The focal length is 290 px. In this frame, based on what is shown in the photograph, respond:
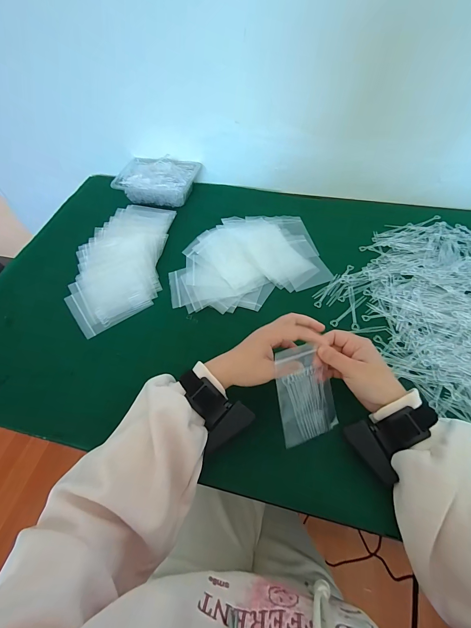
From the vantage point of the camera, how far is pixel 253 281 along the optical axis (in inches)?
20.61

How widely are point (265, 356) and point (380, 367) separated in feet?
0.449

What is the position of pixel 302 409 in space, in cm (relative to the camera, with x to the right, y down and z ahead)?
(8.3, 12.0, 36.5)

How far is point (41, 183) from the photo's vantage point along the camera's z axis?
910 millimetres

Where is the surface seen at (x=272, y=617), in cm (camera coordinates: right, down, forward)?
(3.3, 26.4, 25.4)

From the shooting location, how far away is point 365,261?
0.549 meters

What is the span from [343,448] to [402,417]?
0.309 feet

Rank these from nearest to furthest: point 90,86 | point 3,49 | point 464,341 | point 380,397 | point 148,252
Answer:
1. point 380,397
2. point 464,341
3. point 148,252
4. point 3,49
5. point 90,86

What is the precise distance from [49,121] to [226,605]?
112.8 cm

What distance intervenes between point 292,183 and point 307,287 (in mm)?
364

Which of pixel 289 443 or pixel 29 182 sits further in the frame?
pixel 29 182

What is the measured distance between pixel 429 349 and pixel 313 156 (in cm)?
52.4

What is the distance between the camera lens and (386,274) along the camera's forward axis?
20.31 inches

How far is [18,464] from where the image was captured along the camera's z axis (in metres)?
1.063

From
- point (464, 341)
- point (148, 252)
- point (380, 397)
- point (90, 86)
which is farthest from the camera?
point (90, 86)

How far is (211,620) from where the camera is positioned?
0.817ft

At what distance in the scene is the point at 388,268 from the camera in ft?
1.719

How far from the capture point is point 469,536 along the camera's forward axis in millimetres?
268

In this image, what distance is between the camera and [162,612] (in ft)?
0.776

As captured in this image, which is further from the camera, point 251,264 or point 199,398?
point 251,264

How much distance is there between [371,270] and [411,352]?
16.7cm

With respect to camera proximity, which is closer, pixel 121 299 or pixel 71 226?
pixel 121 299

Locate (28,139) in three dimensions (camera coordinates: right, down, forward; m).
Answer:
(-0.592, -0.498, 0.834)
